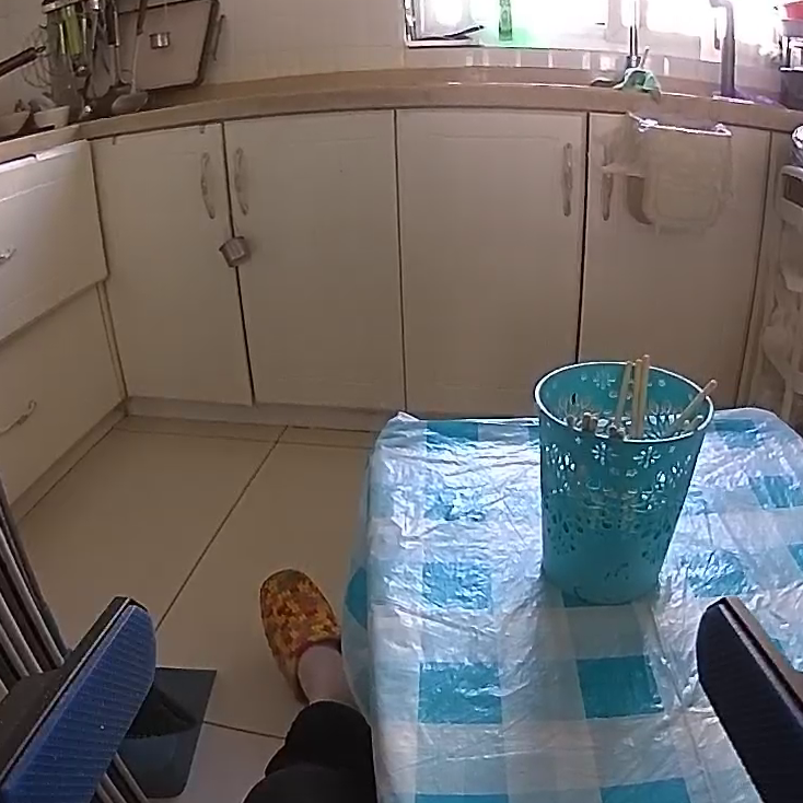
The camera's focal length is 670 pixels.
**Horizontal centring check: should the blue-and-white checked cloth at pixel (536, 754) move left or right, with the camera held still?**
left

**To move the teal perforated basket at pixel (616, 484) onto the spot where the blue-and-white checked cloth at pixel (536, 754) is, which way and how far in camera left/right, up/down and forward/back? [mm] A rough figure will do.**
left: 60 mm, down: 166 mm, back: 61 mm

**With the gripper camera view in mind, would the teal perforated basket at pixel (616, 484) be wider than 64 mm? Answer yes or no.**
yes

